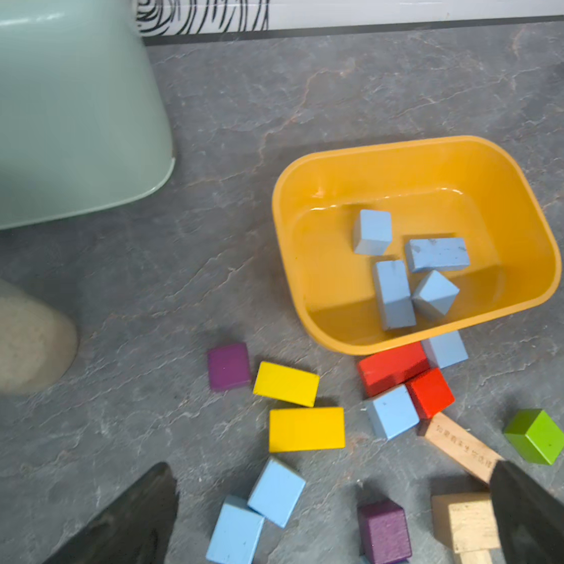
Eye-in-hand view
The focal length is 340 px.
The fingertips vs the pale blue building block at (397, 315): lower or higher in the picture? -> lower
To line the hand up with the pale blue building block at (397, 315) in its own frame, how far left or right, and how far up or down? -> right 59 mm / down 80 mm
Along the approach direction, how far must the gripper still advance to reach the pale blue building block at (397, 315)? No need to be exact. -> 197 mm
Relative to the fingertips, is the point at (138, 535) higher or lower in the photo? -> lower
